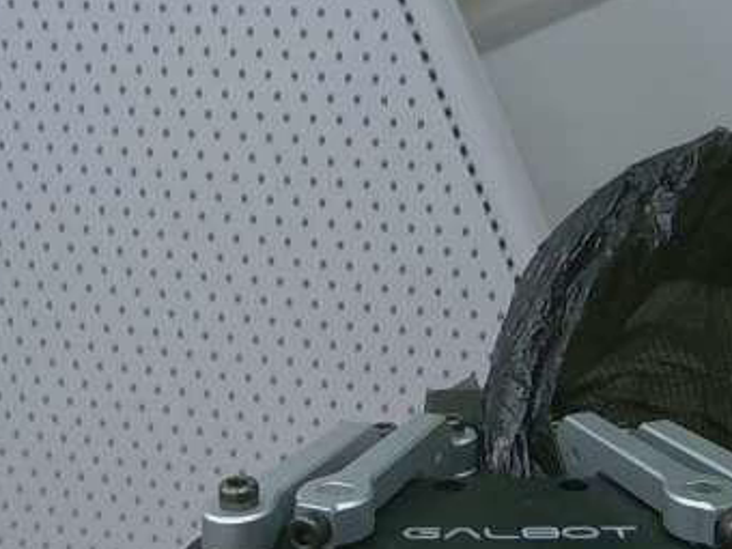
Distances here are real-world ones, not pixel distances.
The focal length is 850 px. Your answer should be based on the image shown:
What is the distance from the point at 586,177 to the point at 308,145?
0.567m

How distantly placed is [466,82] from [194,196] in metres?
0.204

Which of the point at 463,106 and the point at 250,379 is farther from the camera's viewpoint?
the point at 250,379

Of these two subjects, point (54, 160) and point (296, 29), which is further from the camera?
point (54, 160)

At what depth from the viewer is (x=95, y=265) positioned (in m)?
0.627

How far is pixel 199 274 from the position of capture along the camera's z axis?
61.3 cm

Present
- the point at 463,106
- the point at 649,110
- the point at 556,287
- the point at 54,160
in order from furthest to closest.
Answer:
the point at 649,110, the point at 54,160, the point at 463,106, the point at 556,287

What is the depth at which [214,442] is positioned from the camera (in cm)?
63.3

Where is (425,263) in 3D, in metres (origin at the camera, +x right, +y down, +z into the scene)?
(0.041, -0.007, 0.580)

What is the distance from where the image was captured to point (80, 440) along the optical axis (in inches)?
25.75

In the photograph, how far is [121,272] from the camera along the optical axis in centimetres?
62.4

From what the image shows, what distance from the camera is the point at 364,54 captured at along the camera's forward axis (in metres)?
0.562

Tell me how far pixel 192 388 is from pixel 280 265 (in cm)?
11.2

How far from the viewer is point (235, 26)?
1.889ft

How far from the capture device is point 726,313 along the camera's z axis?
277 millimetres

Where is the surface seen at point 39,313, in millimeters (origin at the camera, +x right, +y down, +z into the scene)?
(-235, 27, 642)

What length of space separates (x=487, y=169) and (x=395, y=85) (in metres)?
0.084

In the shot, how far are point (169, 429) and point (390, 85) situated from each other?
295mm

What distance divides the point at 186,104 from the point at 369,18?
0.462 feet

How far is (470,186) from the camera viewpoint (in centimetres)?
56.5

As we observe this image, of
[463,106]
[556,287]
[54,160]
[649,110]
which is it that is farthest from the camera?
[649,110]

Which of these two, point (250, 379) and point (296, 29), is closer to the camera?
point (296, 29)

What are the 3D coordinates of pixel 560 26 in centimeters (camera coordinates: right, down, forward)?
(24.2, -30.9, 102.3)
